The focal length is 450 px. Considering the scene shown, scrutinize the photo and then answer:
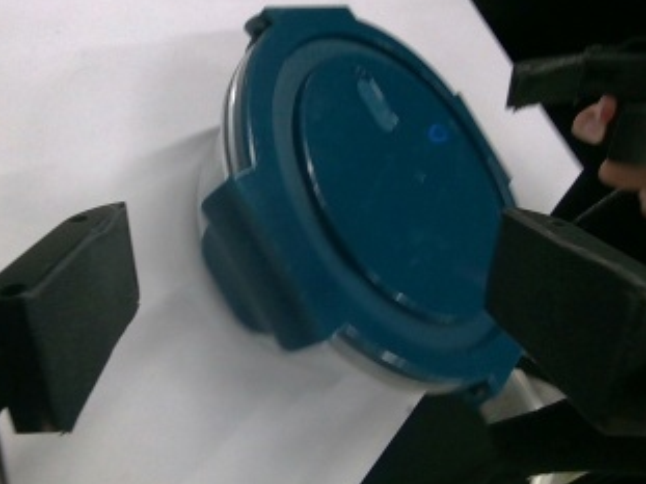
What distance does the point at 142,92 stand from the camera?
0.189 meters

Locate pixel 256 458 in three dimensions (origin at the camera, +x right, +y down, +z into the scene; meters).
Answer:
(-0.025, 0.080, 0.164)

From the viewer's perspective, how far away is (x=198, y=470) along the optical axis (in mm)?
149

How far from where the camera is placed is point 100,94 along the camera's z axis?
6.93 inches

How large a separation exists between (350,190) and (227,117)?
4.4 cm

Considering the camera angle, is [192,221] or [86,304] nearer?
[86,304]

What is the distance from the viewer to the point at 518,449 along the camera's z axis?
44.8 centimetres

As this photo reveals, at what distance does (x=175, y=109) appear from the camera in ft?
0.650

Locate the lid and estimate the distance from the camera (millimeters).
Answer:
(393, 187), 159 millimeters

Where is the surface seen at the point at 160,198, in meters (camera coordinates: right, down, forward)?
(-0.066, -0.018, 0.177)

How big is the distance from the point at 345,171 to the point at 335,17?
7.5cm

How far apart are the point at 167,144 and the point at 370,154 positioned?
0.294ft

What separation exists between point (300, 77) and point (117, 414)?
4.94 inches

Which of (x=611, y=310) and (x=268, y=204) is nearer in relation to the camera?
(x=611, y=310)

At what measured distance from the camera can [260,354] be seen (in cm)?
18.1

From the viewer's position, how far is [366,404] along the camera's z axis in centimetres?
20.7

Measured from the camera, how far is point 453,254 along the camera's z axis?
16.8 cm

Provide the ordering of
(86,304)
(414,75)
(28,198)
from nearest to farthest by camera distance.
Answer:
(86,304) → (28,198) → (414,75)

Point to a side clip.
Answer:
(252, 250)
